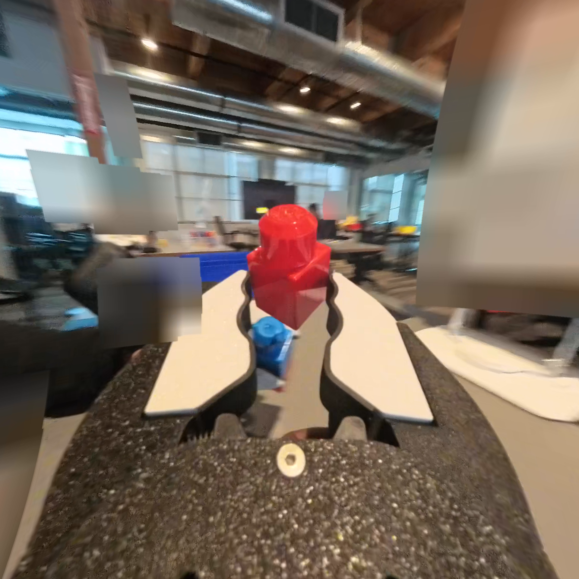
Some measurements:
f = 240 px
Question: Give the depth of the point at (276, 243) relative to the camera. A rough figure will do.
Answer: 0.1 m

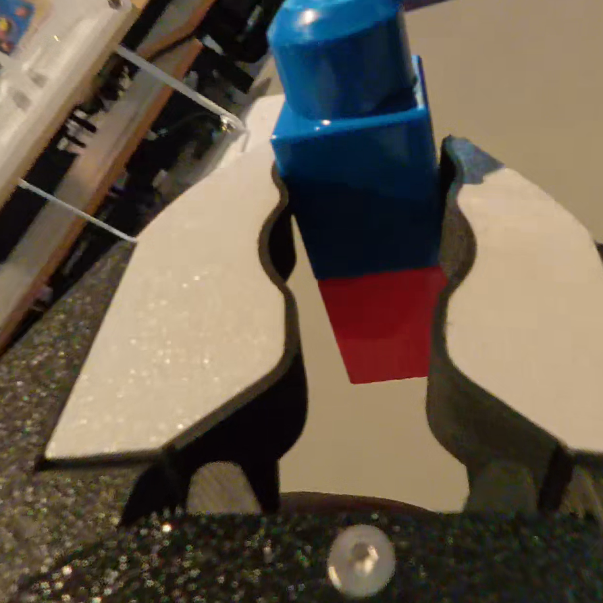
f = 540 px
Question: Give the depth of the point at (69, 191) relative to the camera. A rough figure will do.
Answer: 1.9 m

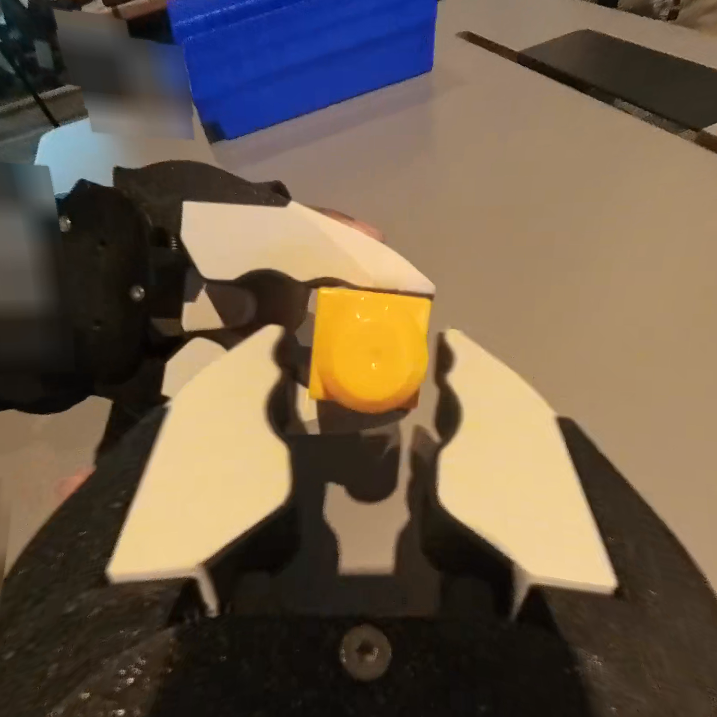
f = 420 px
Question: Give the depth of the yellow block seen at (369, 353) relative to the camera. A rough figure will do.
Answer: 0.1 m

